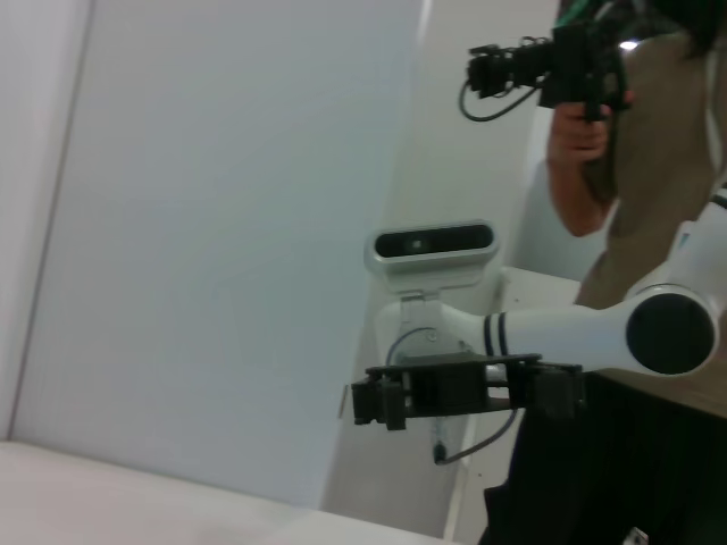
> For this image, is the camera closer to the spot at (582, 516) or not, when compared with the spot at (427, 127)? Answer yes or no.
Yes
> What depth would a depth sensor at the camera report for the spot at (264, 233)? Tell me briefly.
Maybe 83.5 centimeters.
> In this image, is the spot at (360, 326) over 47 centimeters away from the camera? Answer yes or no.
Yes
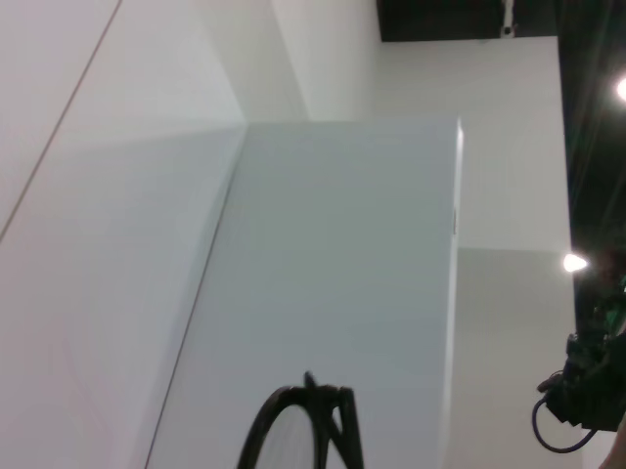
> For this image, is the camera closer to the spot at (430, 119) or not, when compared with the spot at (20, 74)? Answer yes or no.
No
> What depth would a depth sensor at the camera report for the spot at (142, 378)? Tell me briefly.
Maybe 78.8 centimeters.
> In this image, is the spot at (237, 38) over 200 centimeters away from the camera? Answer yes or no.
No
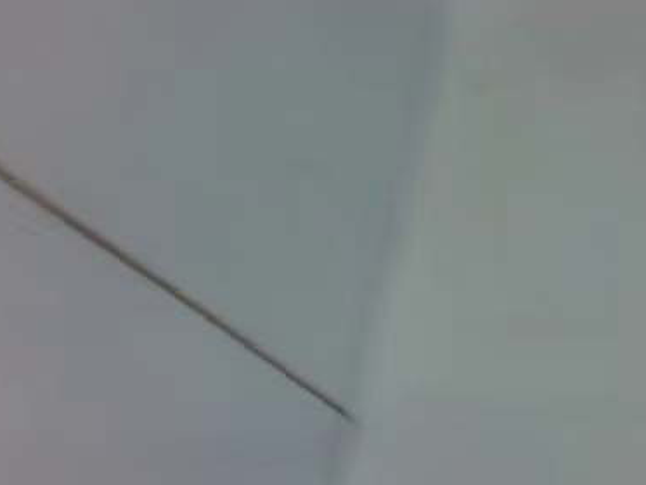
> For this image, is the camera closer to the spot at (40, 319) or not, when compared with the spot at (342, 35)? Answer yes or no.
Yes
> What depth would a depth sensor at the camera report for the spot at (563, 387)? Tell me briefly.
Maybe 47.4 centimeters.
> In this image, is the spot at (511, 317) over 100 centimeters away from the camera? Answer yes or no.
No
